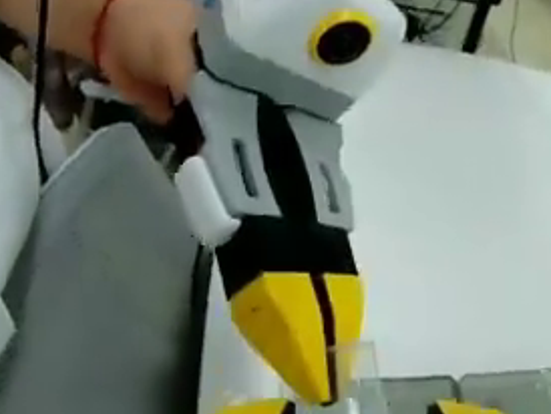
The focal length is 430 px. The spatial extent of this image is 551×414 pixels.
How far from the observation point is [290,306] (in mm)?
139

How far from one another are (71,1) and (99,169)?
0.12m

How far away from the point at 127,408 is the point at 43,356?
8.0 cm

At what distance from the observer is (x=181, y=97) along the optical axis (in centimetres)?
17.1

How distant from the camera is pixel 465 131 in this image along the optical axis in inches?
21.72

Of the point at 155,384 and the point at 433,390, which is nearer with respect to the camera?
the point at 433,390

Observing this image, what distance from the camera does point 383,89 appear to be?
1.995ft

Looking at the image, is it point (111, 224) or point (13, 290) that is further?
point (111, 224)

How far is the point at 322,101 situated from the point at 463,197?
34.0 cm

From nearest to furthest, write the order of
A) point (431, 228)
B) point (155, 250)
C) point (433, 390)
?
1. point (433, 390)
2. point (155, 250)
3. point (431, 228)

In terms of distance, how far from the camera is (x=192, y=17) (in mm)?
193

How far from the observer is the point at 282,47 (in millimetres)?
158

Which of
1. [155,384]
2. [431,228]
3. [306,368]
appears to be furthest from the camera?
[431,228]

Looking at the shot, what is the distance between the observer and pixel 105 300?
286 millimetres

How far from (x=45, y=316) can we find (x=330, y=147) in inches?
8.02

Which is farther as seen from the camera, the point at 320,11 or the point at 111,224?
the point at 111,224

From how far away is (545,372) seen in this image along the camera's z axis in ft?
0.94

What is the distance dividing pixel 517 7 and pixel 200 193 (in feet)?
13.60

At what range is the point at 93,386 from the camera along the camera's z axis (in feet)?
0.84

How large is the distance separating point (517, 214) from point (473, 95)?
259 mm

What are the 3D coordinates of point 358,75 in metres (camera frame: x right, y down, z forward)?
(0.035, -0.058, 0.177)

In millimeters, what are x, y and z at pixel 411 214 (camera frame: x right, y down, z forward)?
(147, 8, 446)

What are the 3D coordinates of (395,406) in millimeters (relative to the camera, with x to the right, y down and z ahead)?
(91, 162, 306)
